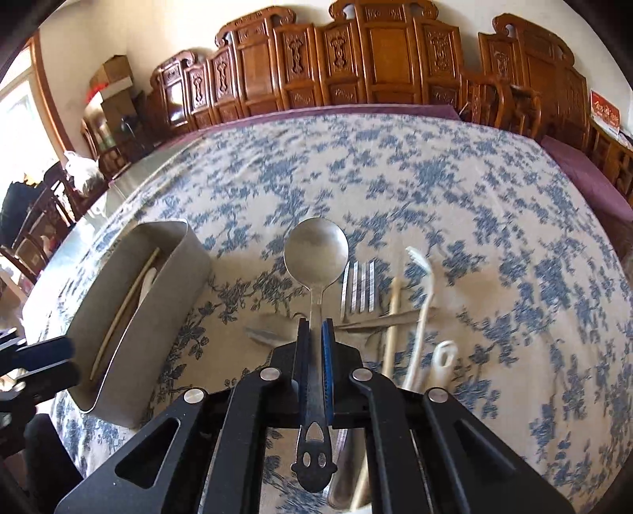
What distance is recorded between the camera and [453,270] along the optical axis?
7.31 inches

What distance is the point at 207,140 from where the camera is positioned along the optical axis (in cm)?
59.5

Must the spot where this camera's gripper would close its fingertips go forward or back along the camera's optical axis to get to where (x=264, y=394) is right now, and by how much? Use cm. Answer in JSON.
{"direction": "back", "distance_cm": 6.1}

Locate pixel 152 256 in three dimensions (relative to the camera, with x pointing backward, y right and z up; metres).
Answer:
(-0.259, -0.204, 0.013)

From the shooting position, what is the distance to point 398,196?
0.857 ft

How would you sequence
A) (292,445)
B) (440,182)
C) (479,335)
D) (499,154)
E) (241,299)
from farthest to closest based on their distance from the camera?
(499,154) > (440,182) > (241,299) > (479,335) > (292,445)

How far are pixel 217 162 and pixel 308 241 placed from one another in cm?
39.5

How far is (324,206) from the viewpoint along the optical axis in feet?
0.887

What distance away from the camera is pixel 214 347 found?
17.9 cm

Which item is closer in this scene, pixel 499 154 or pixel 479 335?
pixel 479 335

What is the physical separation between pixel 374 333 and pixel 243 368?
0.326ft

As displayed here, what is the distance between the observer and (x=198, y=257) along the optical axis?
0.703 ft

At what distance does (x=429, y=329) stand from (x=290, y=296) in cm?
11.3

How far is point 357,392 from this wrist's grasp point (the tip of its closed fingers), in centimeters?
5.8

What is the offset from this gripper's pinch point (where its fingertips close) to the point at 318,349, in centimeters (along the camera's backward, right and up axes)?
(2.2, 0.0, -0.1)

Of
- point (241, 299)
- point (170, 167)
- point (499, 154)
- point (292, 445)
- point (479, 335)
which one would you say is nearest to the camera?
point (292, 445)

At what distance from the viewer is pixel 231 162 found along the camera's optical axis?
1.383 feet

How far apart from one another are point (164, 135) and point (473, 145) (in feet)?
6.371

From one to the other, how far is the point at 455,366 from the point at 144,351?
23.2 cm

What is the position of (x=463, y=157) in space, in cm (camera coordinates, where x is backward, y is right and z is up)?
(-30.7, 23.6, 17.4)

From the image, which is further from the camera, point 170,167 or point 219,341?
point 170,167

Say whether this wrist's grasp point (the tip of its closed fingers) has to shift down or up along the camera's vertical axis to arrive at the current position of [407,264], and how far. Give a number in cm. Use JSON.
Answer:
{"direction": "up", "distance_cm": 3.9}

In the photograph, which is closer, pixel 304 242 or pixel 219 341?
pixel 304 242

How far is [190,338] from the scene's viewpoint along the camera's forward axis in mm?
188

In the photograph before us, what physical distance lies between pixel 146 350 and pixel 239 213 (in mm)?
199

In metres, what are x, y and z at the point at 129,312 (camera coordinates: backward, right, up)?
(-0.218, -0.214, -0.052)

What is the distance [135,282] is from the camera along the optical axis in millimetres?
236
